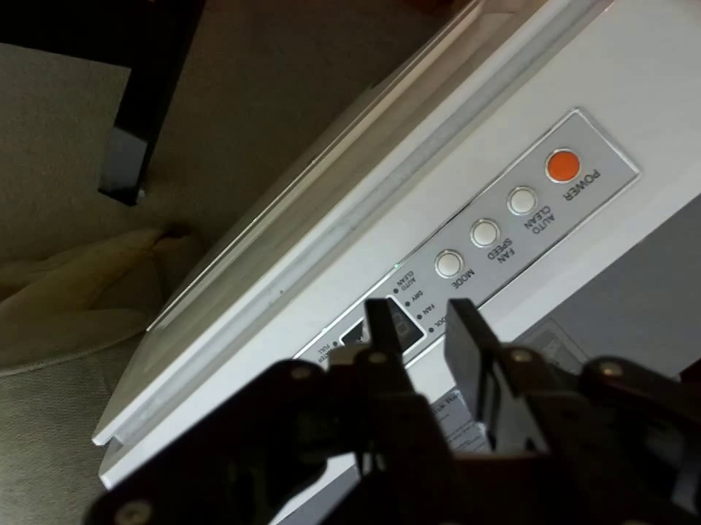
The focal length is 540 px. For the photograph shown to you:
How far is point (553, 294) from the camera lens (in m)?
0.295

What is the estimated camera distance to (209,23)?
104.2cm

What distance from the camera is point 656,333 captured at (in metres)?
0.347

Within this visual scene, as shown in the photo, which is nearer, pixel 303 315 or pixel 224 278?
pixel 303 315

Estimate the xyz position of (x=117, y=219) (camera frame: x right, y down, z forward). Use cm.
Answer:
(-51.5, -9.5, 116.3)

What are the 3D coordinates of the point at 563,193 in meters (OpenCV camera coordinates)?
(0.110, -0.036, 0.285)

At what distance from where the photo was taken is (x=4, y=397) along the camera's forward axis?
0.494 metres

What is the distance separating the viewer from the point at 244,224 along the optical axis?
525mm

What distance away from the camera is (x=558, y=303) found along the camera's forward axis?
11.63 inches

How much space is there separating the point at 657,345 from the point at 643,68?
0.176 metres

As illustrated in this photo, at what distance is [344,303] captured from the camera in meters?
0.315

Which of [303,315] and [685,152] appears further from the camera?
[303,315]

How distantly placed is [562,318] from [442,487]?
0.276m

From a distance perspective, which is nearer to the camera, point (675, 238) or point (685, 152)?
point (685, 152)

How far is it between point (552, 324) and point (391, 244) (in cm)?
11.1

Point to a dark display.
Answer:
(405,329)

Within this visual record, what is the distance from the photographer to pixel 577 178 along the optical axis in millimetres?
283

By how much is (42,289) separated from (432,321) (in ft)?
2.153

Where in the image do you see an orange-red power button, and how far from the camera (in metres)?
[562, 167], 0.283 metres
